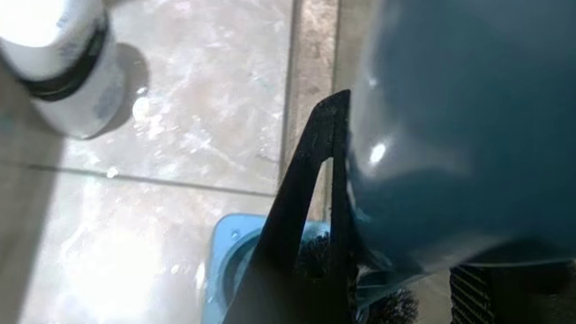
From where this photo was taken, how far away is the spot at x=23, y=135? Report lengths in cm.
about 58.2cm
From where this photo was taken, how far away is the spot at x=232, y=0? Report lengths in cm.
about 63.2cm
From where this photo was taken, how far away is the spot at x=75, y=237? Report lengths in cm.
about 56.5cm
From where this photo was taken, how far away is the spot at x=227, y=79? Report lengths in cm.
about 61.1cm
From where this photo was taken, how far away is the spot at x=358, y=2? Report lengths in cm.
about 58.8cm
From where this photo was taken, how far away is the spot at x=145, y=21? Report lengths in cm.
about 61.8cm
